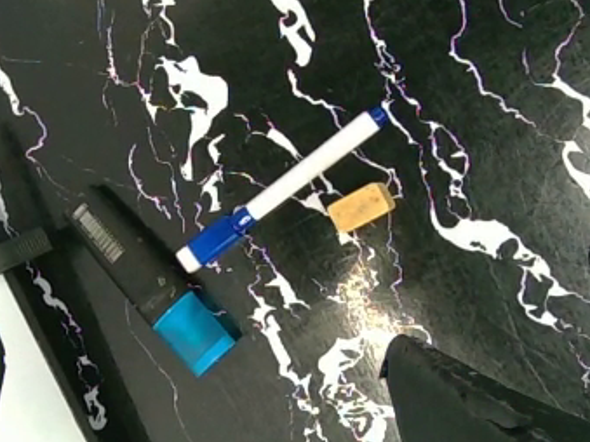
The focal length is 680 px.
### Distance between the counter @ (479, 46) and the spot @ (150, 286) please
[centimetres]
17.5 centimetres

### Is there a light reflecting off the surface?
Yes, there is a bright glare.

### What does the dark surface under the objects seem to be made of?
It looks like polished black marble, or a material printed to resemble it.

### Say the depth of the spot at (223, 84). [centimetres]
31.5 centimetres

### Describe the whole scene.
A white marker with a blue cap lies diagonally on a black surface with white marble-like veins, next to a small tan block. To the left is a black stick-like object with a bright blue end. A dark shape reaches in at the lower right, and part of a white object with a black edge shows at the lower left.

### Quick one: depth of the spot @ (150, 286), in centimetres?
31.2 centimetres

